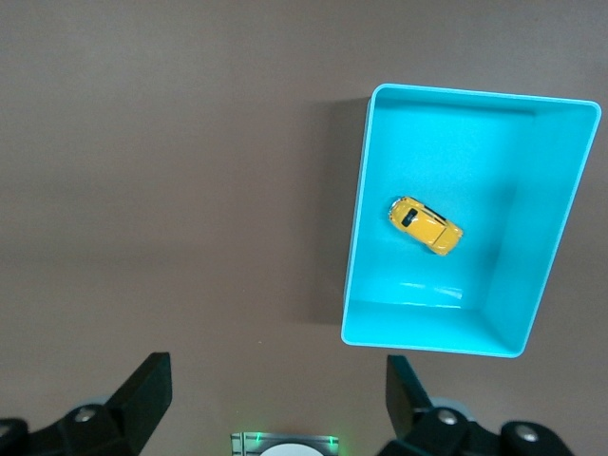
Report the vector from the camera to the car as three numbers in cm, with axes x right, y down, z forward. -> (15.9, -0.6, 48.7)
